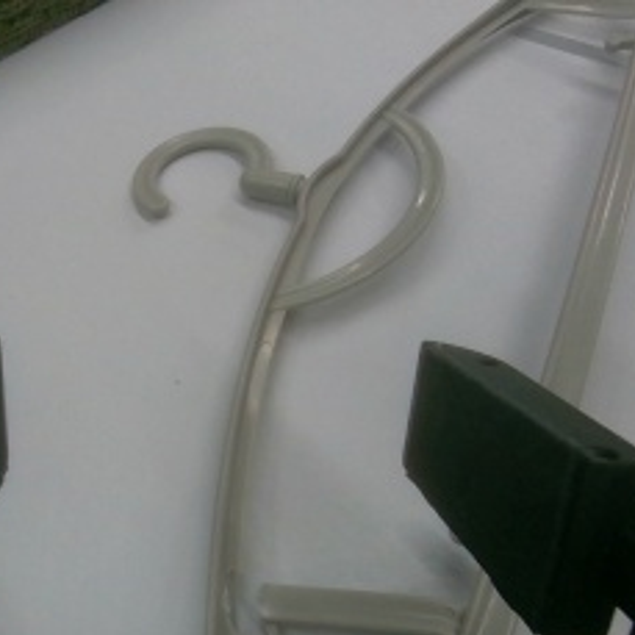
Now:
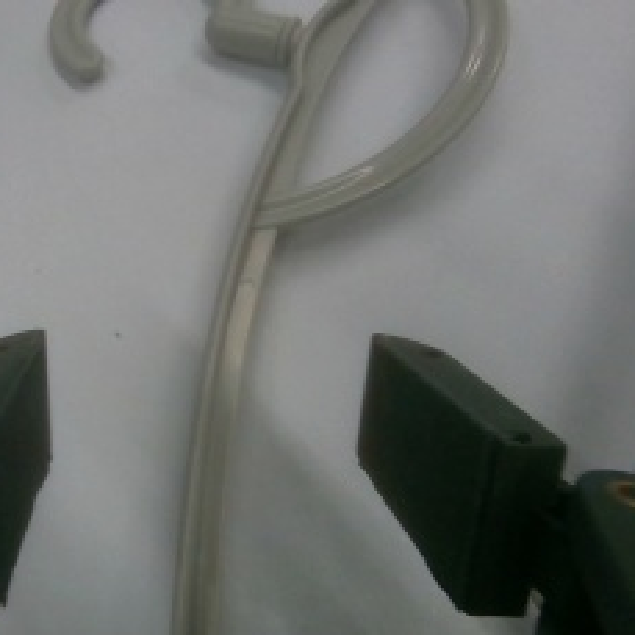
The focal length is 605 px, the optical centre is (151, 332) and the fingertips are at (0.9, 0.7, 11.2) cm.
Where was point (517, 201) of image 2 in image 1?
[457, 291]
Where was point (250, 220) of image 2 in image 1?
[267, 305]
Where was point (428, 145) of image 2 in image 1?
[390, 252]
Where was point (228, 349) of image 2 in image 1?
[251, 389]
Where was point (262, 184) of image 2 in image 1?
[275, 281]
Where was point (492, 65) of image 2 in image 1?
[433, 198]
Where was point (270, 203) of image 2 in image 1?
[282, 294]
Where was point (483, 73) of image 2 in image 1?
[428, 203]
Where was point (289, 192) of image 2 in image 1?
[296, 285]
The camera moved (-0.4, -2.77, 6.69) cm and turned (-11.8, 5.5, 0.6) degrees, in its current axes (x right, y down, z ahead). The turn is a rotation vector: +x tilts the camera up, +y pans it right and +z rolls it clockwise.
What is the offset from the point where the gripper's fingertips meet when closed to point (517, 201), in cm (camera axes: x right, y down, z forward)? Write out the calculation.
Same point in image 1: (457, 291)
Lens distortion: small
Without the rotation = (457, 291) rotated by (11.8, -5.5, -0.6) degrees = (395, 164)
Parallax in x = 395 - 517 = -122 px
Pixels from centre = 395 - 151 = 244 px
Depth = (focal length × move right - pixels from centre × move ahead) / parallax = (605 × (-0.4) - 244 × 6.69) / (-122) = (-242 - 1632.36) / (-122) = -1874.36 / (-122) = 15.4 cm
Right of the camera = (x - centre x) × depth / focal length = (517 - 151) × 15.4 / 605 = 9.3 cm
Down from the camera = (y - centre y) × depth / focal length = (201 - 332) × 15.4 / 605 = -3.3 cm
From the fingertips = (right, down, depth) - fingertips = (9.3, -3.3, 15.4) - (0.9, 0.7, 11.2) = (8.4, -4.0, 4.2) cm
Between the fingers? no
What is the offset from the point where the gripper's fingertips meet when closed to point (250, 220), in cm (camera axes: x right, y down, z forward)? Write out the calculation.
Same point in image 1: (267, 305)
Lens distortion: small
Without the rotation = (267, 305) rotated by (11.8, -5.5, -0.6) degrees = (209, 177)
Parallax in y = 177 - 220 = -43 px
Pixels from centre = 177 - 332 = -155 px
Depth = (focal length × move down - pixels from centre × move ahead) / parallax = (605 × (-2.77) - (-155) × 6.69) / (-43) = (-1675.85 - (-1036.95)) / (-43) = -638.9 / (-43) = 14.9 cm
Right of the camera = (x - centre x) × depth / focal length = (250 - 151) × 14.9 / 605 = 2.4 cm
Down from the camera = (y - centre y) × depth / focal length = (220 - 332) × 14.9 / 605 = -2.8 cm
From the fingertips = (right, down, depth) - fingertips = (2.4, -2.8, 14.9) - (0.9, 0.7, 11.2) = (1.5, -3.5, 3.7) cm
Between the fingers? no
